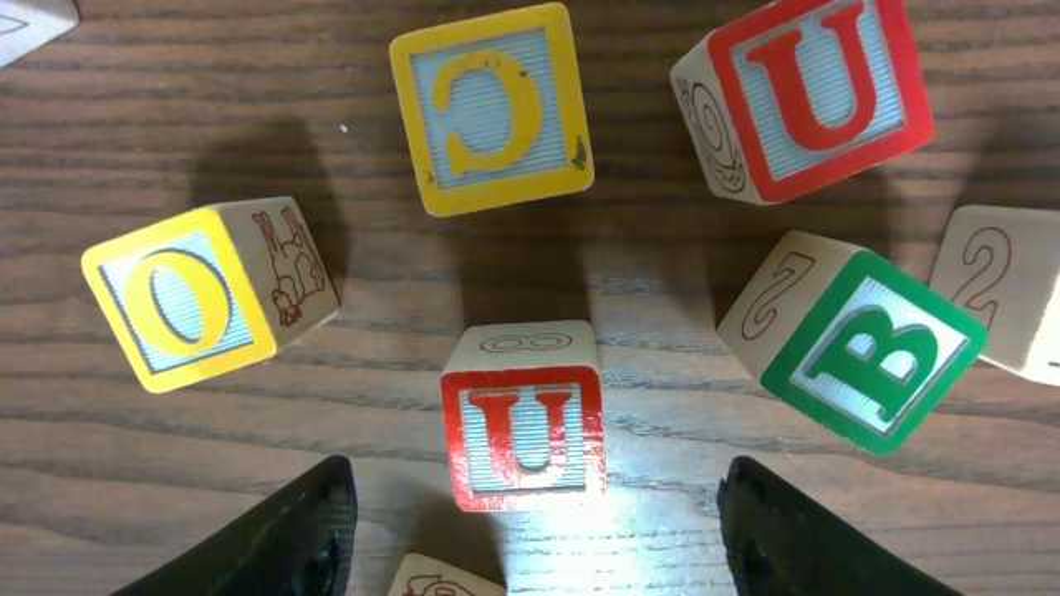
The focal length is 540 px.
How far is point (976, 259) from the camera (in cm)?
10.8
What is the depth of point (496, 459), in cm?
10.3
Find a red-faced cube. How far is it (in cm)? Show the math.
Position in the image: (520, 378)
Edge pixels: (445, 420), (600, 411)
Span in pixels = √((600 - 445)² + (420 - 411)²) = 155 px
Physical span ≈ 2.9 cm
Depth = focal length · physical span / span in pixels = 540 · 2.9 / 155 = 10.1 cm
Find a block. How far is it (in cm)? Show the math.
Position in the image: (487, 81)
Edge pixels: (406, 128), (580, 94)
Span in pixels = √((580 - 406)² + (128 - 94)²) = 177 px
Physical span ≈ 2.9 cm
Depth = focal length · physical span / span in pixels = 540 · 2.9 / 177 = 8.8 cm
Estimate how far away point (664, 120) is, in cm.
11.7
